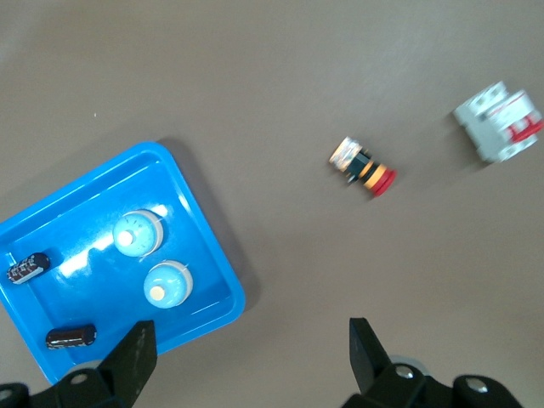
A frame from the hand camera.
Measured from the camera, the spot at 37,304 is 494 millimeters away.
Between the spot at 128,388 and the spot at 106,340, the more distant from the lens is the spot at 106,340.
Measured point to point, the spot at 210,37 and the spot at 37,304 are 465 millimeters apart.
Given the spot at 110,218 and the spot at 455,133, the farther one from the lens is the spot at 110,218.
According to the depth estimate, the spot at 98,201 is 463 millimeters from the camera.
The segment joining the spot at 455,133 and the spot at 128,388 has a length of 425 millimeters.
